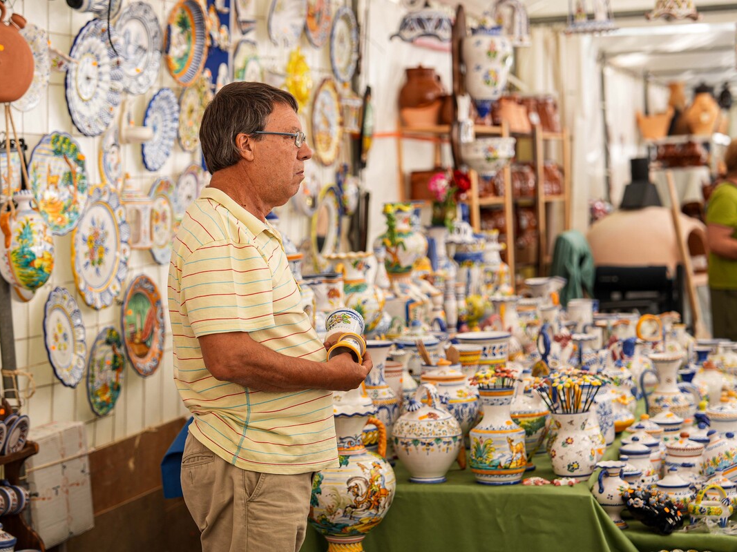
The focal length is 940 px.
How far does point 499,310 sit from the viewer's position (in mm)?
3771

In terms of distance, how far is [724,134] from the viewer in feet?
50.0

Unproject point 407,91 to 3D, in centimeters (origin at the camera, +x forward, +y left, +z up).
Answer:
(552, -23, 109)

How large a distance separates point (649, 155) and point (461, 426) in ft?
30.7

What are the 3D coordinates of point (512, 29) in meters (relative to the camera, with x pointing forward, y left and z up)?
(5.39, -0.83, 1.43)

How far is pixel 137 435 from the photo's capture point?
3308 mm

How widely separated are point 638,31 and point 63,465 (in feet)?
21.6

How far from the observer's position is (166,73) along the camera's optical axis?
339 centimetres

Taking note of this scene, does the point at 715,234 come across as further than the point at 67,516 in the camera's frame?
Yes

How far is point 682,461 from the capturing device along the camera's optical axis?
2512mm

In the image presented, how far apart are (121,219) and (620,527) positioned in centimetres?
183

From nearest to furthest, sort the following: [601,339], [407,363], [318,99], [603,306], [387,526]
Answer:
[387,526], [407,363], [601,339], [318,99], [603,306]

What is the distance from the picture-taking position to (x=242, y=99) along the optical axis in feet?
5.71

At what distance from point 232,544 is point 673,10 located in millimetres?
3602

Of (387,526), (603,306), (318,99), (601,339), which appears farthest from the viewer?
(603,306)

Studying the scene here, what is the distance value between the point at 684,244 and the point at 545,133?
4.55 feet

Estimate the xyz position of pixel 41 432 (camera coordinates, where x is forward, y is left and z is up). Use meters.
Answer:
(2.71, 0.94, -0.45)

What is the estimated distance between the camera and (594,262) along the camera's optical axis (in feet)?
23.5

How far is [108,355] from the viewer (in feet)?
10.2

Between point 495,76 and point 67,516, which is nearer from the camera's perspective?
point 67,516

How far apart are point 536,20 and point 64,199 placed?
5.49 meters

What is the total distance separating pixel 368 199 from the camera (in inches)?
203

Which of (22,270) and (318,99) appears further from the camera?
(318,99)
